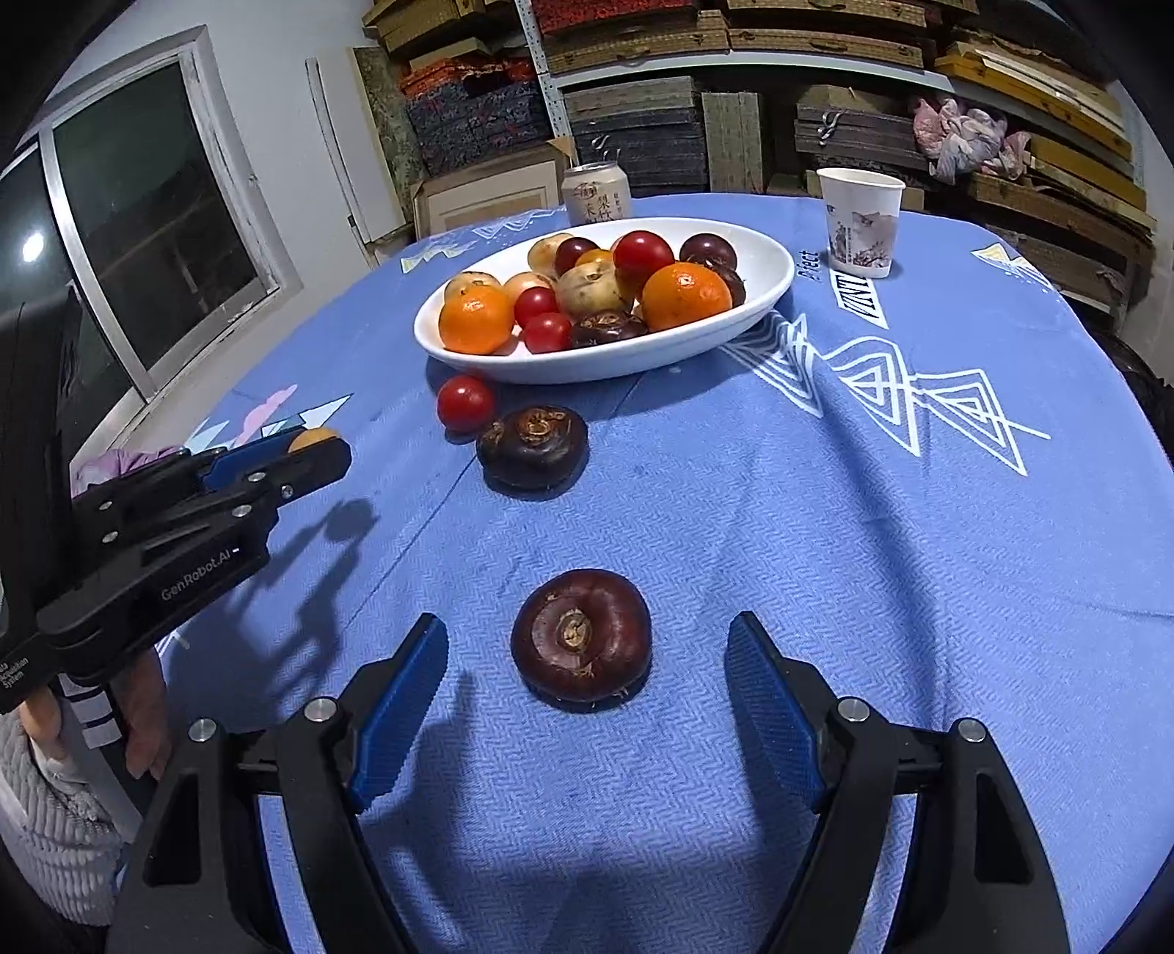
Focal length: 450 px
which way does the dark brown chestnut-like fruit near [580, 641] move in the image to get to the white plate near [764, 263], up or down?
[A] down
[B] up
B

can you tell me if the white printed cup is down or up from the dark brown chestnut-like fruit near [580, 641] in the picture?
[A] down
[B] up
B

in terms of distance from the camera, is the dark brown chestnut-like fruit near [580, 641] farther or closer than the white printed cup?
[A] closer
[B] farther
A

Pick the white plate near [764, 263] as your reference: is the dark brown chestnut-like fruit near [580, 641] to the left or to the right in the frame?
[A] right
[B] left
B

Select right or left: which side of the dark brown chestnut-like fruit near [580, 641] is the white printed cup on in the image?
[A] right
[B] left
A

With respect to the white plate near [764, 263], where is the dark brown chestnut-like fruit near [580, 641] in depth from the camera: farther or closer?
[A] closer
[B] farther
A

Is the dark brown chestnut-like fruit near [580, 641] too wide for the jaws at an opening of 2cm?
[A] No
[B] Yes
B

